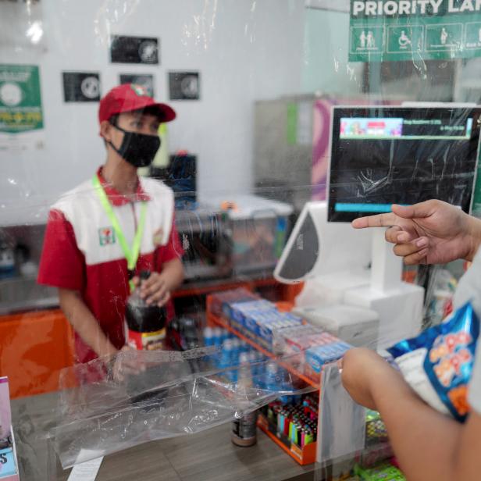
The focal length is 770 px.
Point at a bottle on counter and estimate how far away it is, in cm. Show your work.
Position in the image: (244, 418)
Endpoints: (244, 352), (244, 447)
Apparent span = 447 - 352 = 95 px
True span: about 25.5 cm
Depth = focal length * true span / apparent span = 770 * 25.5 / 95 = 206.7 cm
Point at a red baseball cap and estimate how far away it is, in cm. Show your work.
Position in the image: (131, 103)
Endpoints: (101, 100), (172, 108)
Apparent span = sqrt((172 - 101)^2 + (108 - 100)^2) = 71 px
True span: about 21.4 cm
Depth = focal length * true span / apparent span = 770 * 21.4 / 71 = 232.1 cm
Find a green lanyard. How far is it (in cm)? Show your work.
Position in the image: (118, 229)
Endpoints: (96, 175), (133, 290)
Apparent span = sqrt((133 - 96)^2 + (290 - 175)^2) = 121 px
True span: about 35.3 cm
Depth = focal length * true span / apparent span = 770 * 35.3 / 121 = 224.6 cm
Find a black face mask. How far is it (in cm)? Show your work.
Position in the image: (137, 147)
Endpoints: (108, 142), (155, 153)
Apparent span = sqrt((155 - 108)^2 + (153 - 142)^2) = 48 px
True span: about 14.1 cm
Depth = focal length * true span / apparent span = 770 * 14.1 / 48 = 226.2 cm
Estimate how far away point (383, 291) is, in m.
2.446
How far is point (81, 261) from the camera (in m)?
2.268
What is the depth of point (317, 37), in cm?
235.5
